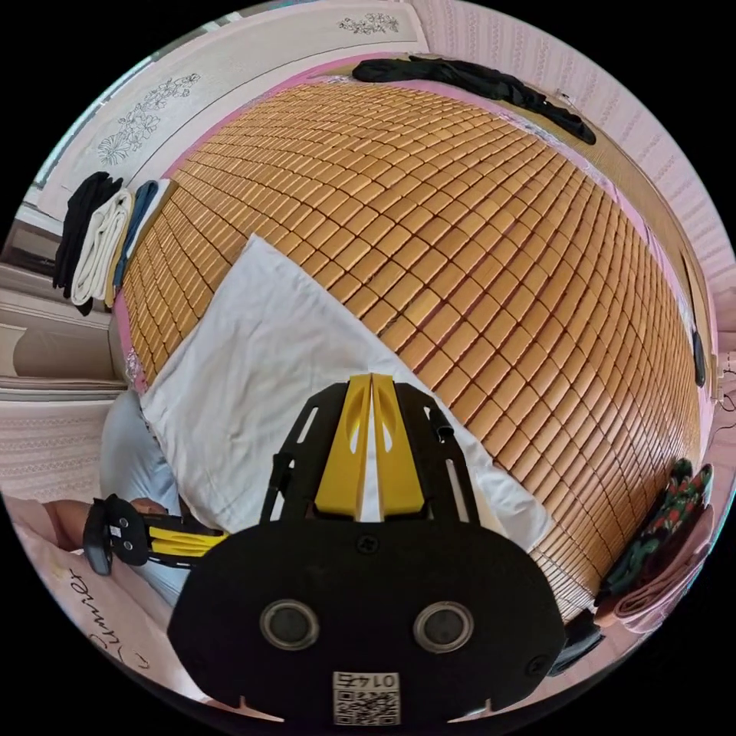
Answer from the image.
Operator: Give the depth of the spot at pixel (514, 211) relative to the camera. Report lengths in cm.
Robot: about 17.4 centimetres
Operator: Find the depth of the spot at pixel (347, 251). Report lengths in cm.
Robot: about 19.2 centimetres
Operator: I'd like the distance from the camera to the spot at pixel (452, 256). Report lengths in cm.
Robot: about 18.1 centimetres
